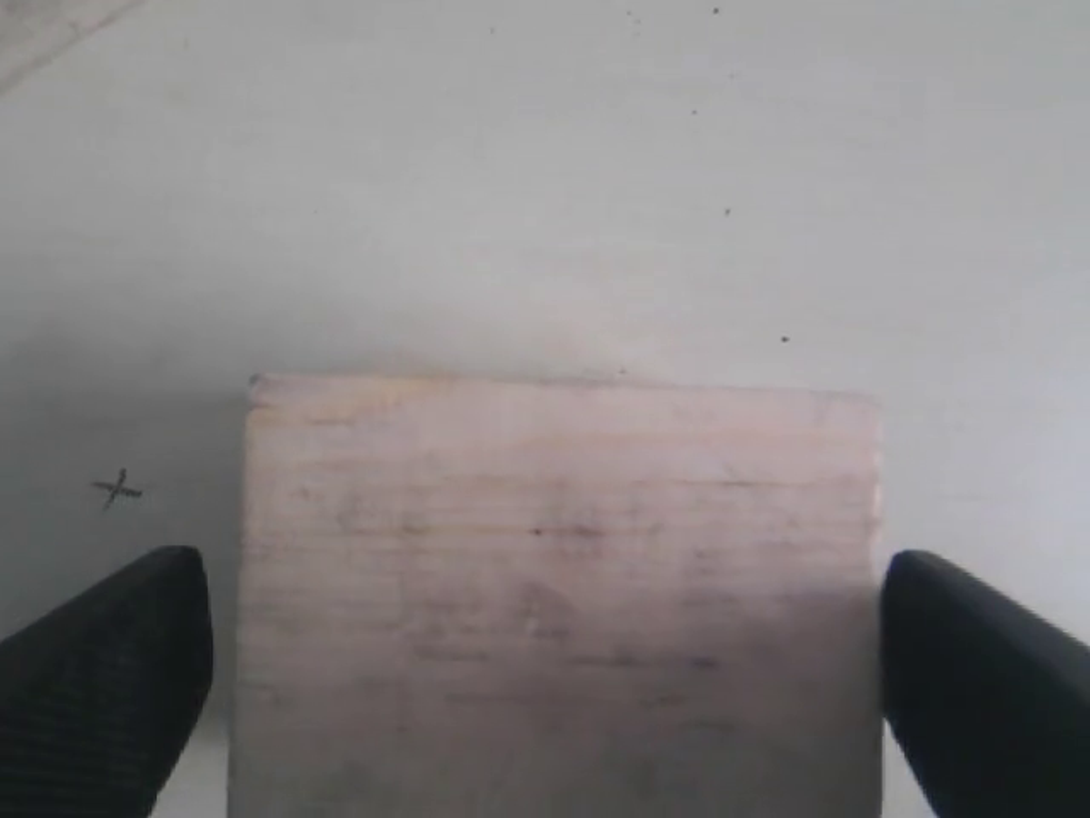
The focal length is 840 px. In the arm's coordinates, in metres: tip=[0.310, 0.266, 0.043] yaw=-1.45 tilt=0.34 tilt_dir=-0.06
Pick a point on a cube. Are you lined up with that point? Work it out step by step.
Cube: at (562, 581)
Going straight down, the gripper lands at: (553, 611)
Error right in the image: about -0.001 m
Error up in the image: about 0.008 m
Image right, in the arm's axes = (cos(yaw), sin(yaw)) = (cos(-1.45), sin(-1.45)) = (0.121, -0.993)
Image up, in the arm's axes = (-sin(yaw), cos(yaw)) = (0.993, 0.121)
Move = error right * image right + error up * image up = -0.001 * (0.121, -0.993) + 0.008 * (0.993, 0.121) = (0.008, 0.002) m
Target = tip + move = (0.310, 0.266) + (0.008, 0.002) = (0.318, 0.268) m
Distance to move = sqrt(0.008^2 + 0.002^2) = 0.008 m
Lined up (within 0.02 m)? 0.008 < 0.02, so yes
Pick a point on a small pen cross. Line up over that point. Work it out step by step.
Small pen cross: at (118, 491)
Going straight down, the gripper lands at: (553, 611)
Error right in the image: about -0.086 m
Error up in the image: about 0.006 m
Image right, in the arm's axes = (cos(yaw), sin(yaw)) = (cos(-1.45), sin(-1.45)) = (0.121, -0.993)
Image up, in the arm's axes = (-sin(yaw), cos(yaw)) = (0.993, 0.121)
Move = error right * image right + error up * image up = -0.086 * (0.121, -0.993) + 0.006 * (0.993, 0.121) = (-0.004, 0.086) m
Target = tip + move = (0.310, 0.266) + (-0.004, 0.086) = (0.306, 0.352) m
Distance to move = sqrt((-0.004)^2 + 0.086^2) = 0.086 m
Lined up before moving (within 0.02 m)? 0.086 >= 0.02, so no
